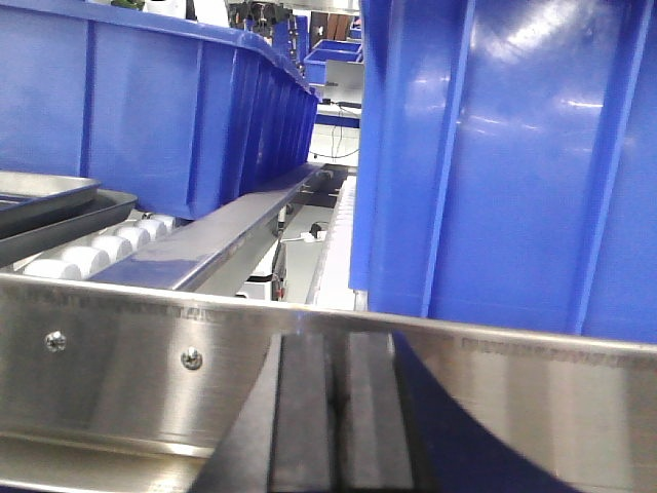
Q1. Which one is closer to the lens, pixel (468, 310) or the blue bin at (155, 114), in this image?
Options: pixel (468, 310) | the blue bin at (155, 114)
A1. pixel (468, 310)

Q2. Check: pixel (457, 325) nearer than 15 in to camera?
Options: No | Yes
A2. Yes

Q3. Pixel (318, 463) is how far from the camera?
Options: 3.0 in | 13.4 in | 6.3 in
A3. 3.0 in

Q4. What distance is there between pixel (475, 64) and the blue bin at (155, 114)?
Options: 6.4 in | 26.6 in | 13.0 in | 3.1 in
A4. 13.0 in

Q5. Give me the depth of pixel (257, 414).
Options: 3.4 in | 1.8 in
A5. 3.4 in

Q6. Please compute the straight-line distance between pixel (312, 95) and pixel (318, 463).
Options: 15.9 in | 32.5 in
A6. 32.5 in

Q7. Camera distance of pixel (475, 64)?
Options: 34.1 in | 7.6 in | 12.5 in | 20.6 in
A7. 7.6 in

